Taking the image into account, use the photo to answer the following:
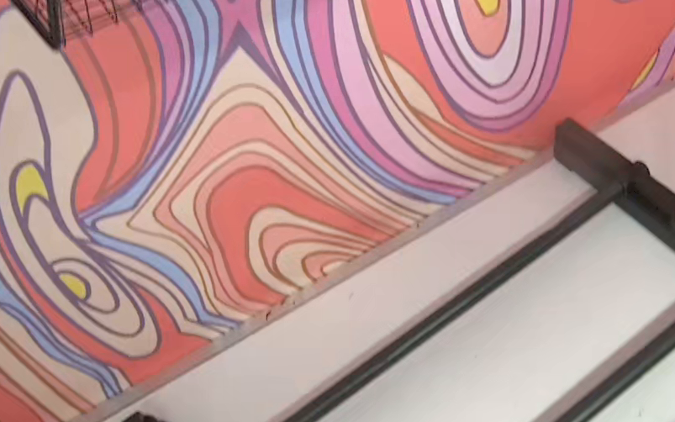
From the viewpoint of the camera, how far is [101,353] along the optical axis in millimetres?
648

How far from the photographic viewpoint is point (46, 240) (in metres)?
0.57

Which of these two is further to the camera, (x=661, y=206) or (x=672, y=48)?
(x=672, y=48)

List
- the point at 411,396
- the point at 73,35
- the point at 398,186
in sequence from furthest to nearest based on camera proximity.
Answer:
the point at 398,186
the point at 411,396
the point at 73,35

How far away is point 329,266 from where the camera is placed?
26.94 inches

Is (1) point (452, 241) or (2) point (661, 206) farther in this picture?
(1) point (452, 241)

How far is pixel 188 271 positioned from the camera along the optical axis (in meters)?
0.63

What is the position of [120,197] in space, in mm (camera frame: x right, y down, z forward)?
(-187, -7, 568)

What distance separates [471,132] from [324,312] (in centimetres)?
25.5

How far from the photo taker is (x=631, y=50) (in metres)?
0.65

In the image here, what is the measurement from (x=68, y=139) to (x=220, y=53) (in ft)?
0.46

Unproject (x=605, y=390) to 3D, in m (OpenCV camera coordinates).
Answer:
(0.228, 0.142, 0.433)

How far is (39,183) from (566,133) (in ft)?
1.69

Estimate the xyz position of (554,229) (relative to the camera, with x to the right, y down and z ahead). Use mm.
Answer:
(225, 16, 552)

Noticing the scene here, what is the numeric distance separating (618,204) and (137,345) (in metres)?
0.54

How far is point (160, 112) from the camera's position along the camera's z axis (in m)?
0.54

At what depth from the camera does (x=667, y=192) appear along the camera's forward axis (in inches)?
20.53

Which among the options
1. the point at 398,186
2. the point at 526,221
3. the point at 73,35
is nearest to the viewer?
the point at 73,35

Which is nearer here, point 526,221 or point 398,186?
point 526,221

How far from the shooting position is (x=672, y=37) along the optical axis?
0.66 metres

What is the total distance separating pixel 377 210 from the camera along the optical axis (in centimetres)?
66.3

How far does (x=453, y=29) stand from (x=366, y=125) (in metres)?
0.13

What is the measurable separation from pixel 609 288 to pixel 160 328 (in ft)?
1.57
